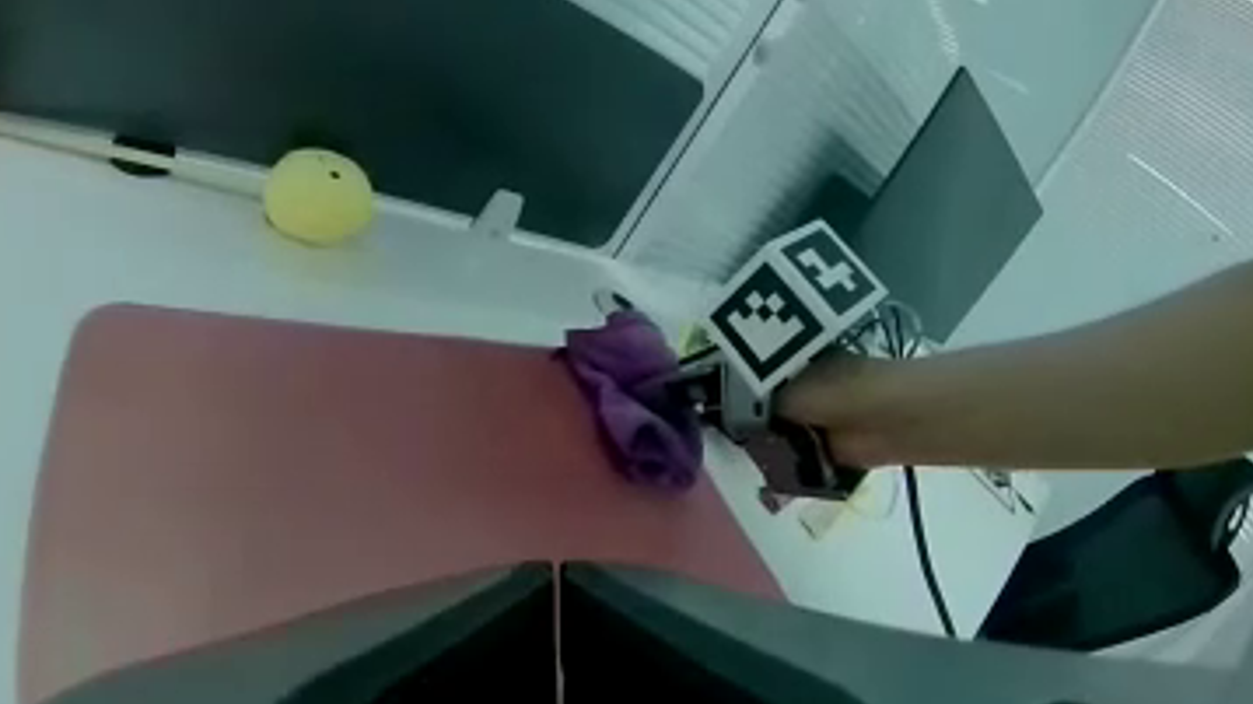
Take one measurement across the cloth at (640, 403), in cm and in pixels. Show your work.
Real size ≈ 14.6 cm
Endpoints: (604, 323), (680, 489)
Size in pixels = √((680 − 604)² + (489 − 323)²) = 183 px
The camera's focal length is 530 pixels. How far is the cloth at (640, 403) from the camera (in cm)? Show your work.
Depth = focal length × real size / size in pixels = 530 × 14.6 / 183 = 42.3 cm
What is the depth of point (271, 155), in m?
0.42
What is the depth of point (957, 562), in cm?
52.8
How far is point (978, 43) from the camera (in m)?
0.72
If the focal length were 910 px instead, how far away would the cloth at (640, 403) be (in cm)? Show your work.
Depth = focal length × real size / size in pixels = 910 × 14.6 / 183 = 72.6 cm
